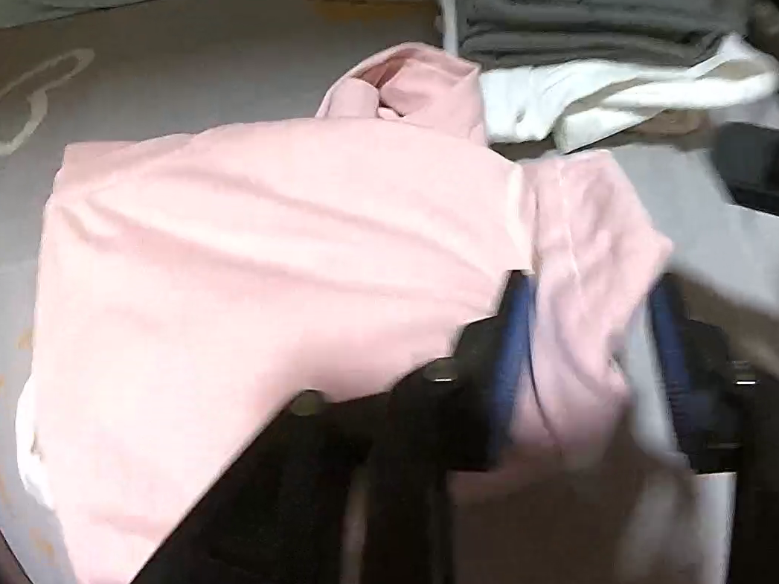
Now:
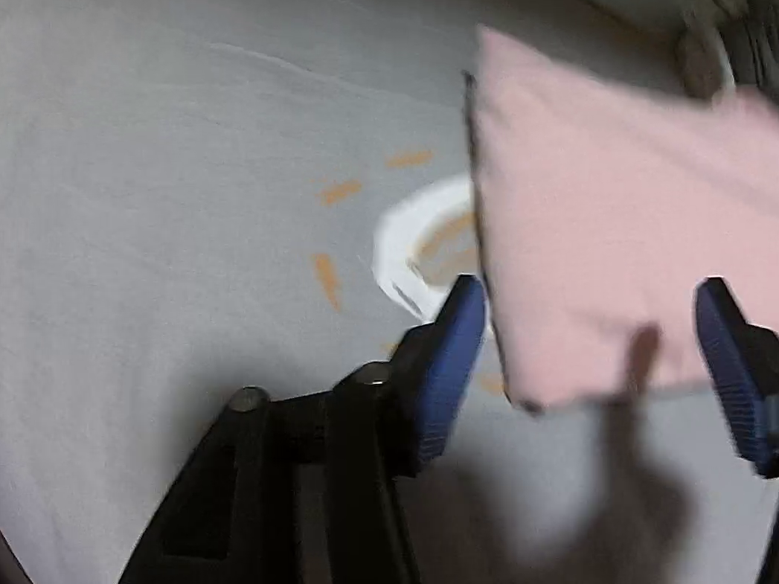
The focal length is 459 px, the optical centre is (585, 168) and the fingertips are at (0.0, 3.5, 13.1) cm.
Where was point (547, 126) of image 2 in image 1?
[75, 259]
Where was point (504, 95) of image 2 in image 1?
[45, 237]
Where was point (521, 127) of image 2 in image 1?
[51, 275]
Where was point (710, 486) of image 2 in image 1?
out of view
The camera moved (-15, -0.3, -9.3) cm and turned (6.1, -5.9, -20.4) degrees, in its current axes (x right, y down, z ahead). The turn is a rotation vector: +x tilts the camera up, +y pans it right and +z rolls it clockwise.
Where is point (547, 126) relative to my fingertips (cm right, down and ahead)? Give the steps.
Match in image 1: (75, 259)
Lens distortion: too large to triangulate
Depth: about 18.0 cm
Right of the camera = (x - centre x) * depth / focal length = (547 - 585) * 18.0 / 459 = -1.5 cm
Down from the camera = (y - centre y) * depth / focal length = (126 - 168) * 18.0 / 459 = -1.6 cm
Offset = (right, down, depth) - fingertips = (-1.5, -1.6, 18.0) - (0.0, 3.5, 13.1) = (-1.5, -5.1, 4.9) cm
Is that point where the fingertips would close? no
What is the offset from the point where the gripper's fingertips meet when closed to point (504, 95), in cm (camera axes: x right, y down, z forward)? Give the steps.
Match in image 1: (45, 237)
Lens distortion: too large to triangulate
Depth: about 18.3 cm
Right of the camera = (x - centre x) * depth / focal length = (504 - 585) * 18.3 / 459 = -3.2 cm
Down from the camera = (y - centre y) * depth / focal length = (95 - 168) * 18.3 / 459 = -2.9 cm
Offset = (right, down, depth) - fingertips = (-3.2, -2.9, 18.3) - (0.0, 3.5, 13.1) = (-3.2, -6.4, 5.2) cm
Is that point where the fingertips would close? no
